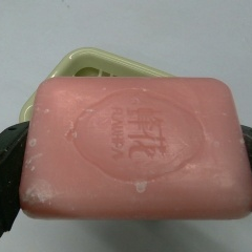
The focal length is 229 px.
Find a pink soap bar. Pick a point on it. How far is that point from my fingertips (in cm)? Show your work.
Where the fingertips would meet: at (127, 143), depth ≈ 11.2 cm
Pink soap bar: at (136, 150), depth ≈ 7.3 cm
Ahead = object depth − fingertip depth = 7.3 − 11.2 = -3.9 cm
Right of the fingertips ≈ 0.0 cm
Down from the fingertips ≈ -0.1 cm
Distance = √(ahead² + right² + down²) = √((-3.9)² + 0.0² + (-0.1)²) = 3.9 cm
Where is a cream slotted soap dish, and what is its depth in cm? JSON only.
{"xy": [61, 65], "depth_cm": 16.9}
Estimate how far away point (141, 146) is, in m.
0.07
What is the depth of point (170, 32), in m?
0.22
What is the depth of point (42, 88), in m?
0.09
